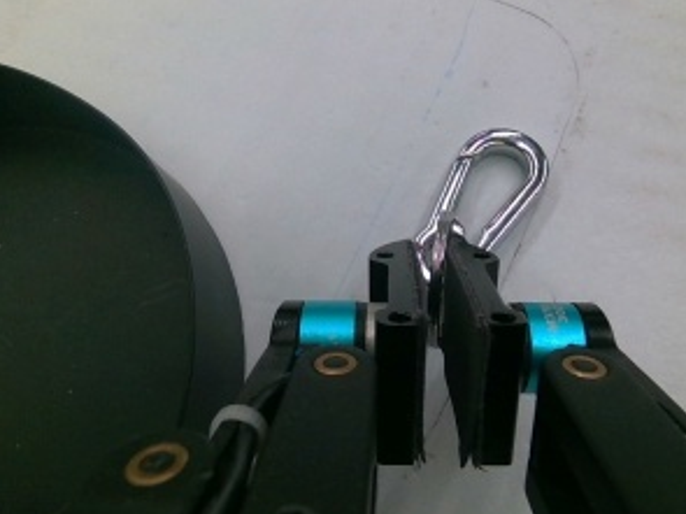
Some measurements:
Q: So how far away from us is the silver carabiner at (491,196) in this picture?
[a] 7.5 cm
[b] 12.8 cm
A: b
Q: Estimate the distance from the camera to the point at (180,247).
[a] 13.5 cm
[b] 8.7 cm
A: a
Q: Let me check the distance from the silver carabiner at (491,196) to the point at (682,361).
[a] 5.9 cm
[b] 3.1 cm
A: a
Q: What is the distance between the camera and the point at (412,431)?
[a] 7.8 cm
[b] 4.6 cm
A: a
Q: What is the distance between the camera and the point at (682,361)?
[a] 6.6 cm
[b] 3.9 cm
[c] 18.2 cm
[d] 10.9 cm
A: d
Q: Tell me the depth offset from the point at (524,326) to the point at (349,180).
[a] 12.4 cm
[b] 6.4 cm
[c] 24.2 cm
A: b
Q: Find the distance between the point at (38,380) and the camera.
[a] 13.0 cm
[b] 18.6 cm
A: a
